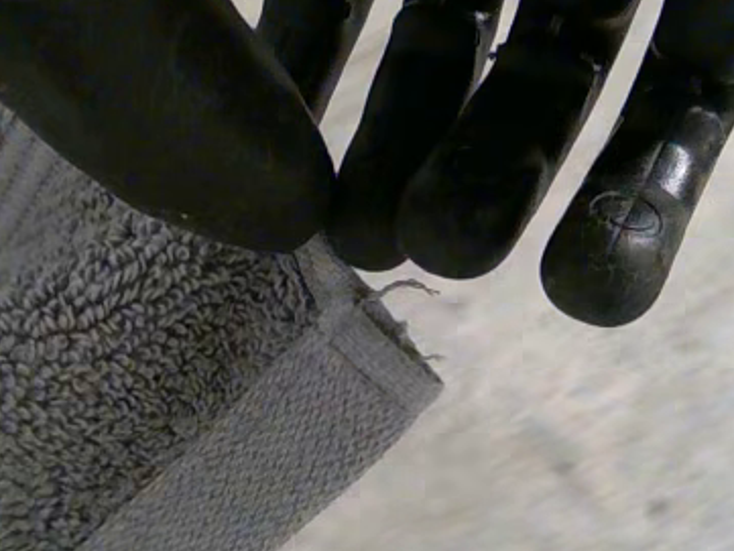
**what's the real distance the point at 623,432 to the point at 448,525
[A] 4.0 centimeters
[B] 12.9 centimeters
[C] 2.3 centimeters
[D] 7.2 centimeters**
B

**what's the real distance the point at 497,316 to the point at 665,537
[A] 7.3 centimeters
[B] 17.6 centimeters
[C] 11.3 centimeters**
B

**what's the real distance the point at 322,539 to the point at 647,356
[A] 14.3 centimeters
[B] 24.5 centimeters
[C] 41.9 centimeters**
B

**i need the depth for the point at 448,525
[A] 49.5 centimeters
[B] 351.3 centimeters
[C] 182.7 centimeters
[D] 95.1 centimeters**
A

